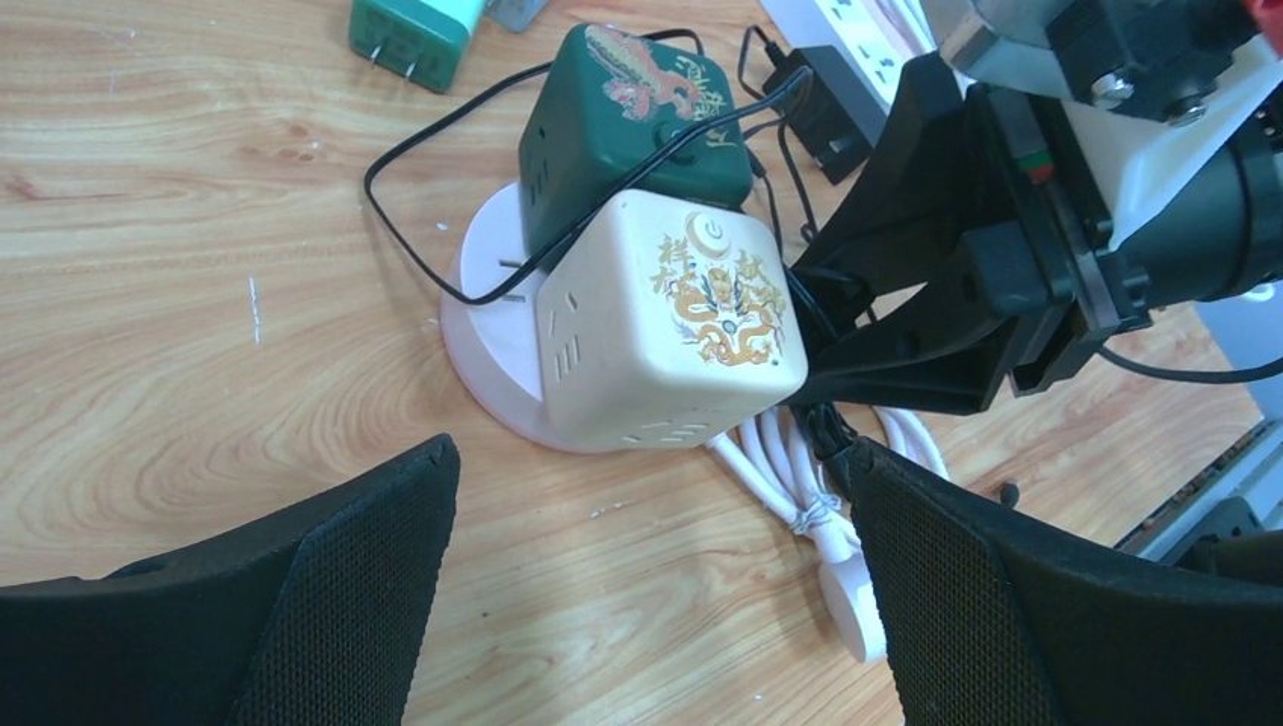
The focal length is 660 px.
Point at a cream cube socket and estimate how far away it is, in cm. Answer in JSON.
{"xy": [671, 336], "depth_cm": 15.7}
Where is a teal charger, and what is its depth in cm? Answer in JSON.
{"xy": [412, 34], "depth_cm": 24.4}
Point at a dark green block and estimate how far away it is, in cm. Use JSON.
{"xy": [630, 89], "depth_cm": 18.7}
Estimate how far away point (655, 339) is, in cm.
15.5
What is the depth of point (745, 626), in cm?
23.7
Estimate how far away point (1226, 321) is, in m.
0.606
